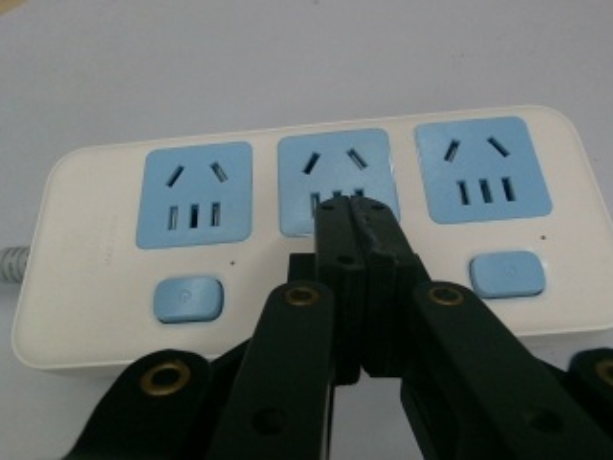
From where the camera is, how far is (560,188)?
114 millimetres

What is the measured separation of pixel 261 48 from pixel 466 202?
12.2cm

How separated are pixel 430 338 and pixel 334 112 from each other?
12.3cm

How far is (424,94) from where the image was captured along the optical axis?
0.552 ft

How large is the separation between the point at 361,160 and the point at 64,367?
99mm

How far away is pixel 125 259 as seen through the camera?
0.392ft

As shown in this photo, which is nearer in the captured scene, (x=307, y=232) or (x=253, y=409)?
(x=253, y=409)

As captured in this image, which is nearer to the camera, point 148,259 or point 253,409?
point 253,409

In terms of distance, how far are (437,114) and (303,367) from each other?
3.88 inches

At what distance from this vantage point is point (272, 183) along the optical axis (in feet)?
0.408

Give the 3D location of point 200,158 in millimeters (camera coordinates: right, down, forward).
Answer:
(-33, -22, 131)

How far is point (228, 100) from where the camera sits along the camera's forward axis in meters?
0.177

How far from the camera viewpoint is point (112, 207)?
12.7cm

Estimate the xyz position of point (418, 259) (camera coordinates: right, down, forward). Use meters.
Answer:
(0.022, 0.006, 0.081)

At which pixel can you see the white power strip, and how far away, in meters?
(585, 257), 0.106 meters

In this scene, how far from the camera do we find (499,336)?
0.063 meters

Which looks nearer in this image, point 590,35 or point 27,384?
point 27,384

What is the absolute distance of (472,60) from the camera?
173 mm
